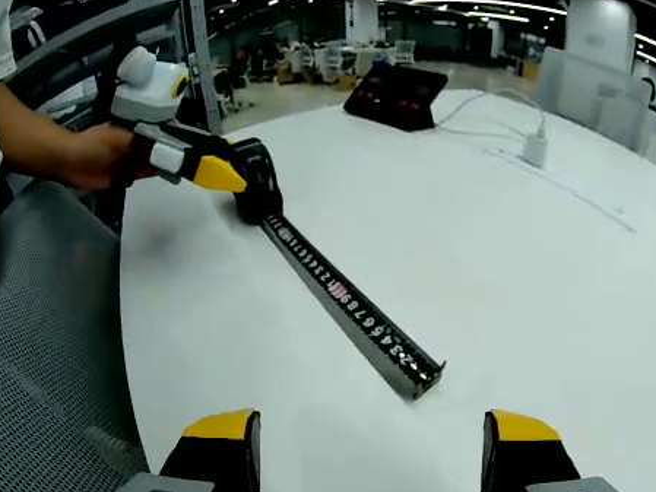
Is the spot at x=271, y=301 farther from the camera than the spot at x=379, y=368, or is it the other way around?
spot at x=271, y=301

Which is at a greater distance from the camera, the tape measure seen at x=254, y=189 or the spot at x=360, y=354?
tape measure seen at x=254, y=189

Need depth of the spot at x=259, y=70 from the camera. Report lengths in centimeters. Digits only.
496.6

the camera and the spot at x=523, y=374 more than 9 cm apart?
Yes.

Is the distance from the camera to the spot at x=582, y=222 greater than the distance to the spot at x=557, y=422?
Yes.

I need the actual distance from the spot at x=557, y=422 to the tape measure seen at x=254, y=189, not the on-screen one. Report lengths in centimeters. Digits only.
34.1

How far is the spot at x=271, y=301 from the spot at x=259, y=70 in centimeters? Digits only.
588.5

